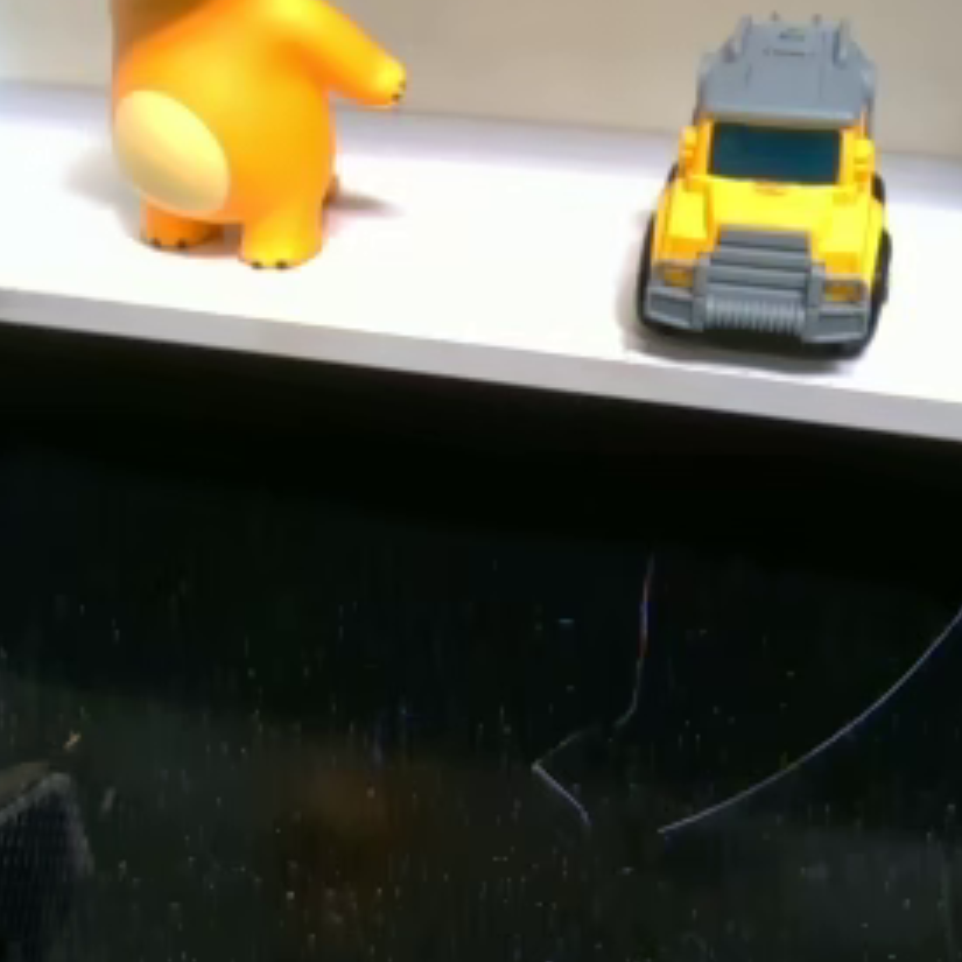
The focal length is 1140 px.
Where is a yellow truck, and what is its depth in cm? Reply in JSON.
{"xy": [774, 190], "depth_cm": 26.9}
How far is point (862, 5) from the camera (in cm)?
41.2
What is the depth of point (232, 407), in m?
0.454
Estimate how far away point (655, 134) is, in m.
0.451
